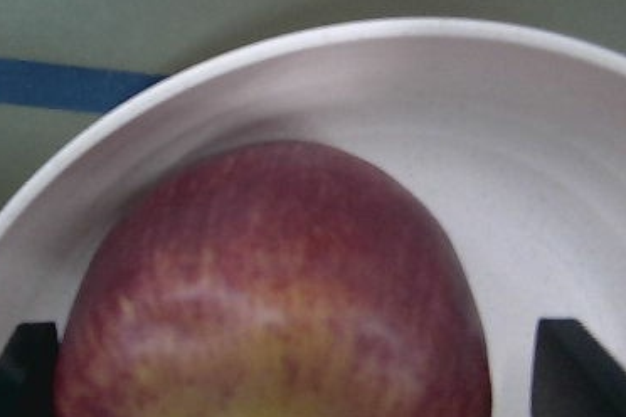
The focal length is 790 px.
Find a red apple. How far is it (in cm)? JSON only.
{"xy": [275, 372], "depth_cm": 10.7}
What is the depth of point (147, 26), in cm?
16.1
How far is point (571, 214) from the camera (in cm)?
16.7
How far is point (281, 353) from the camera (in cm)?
10.7
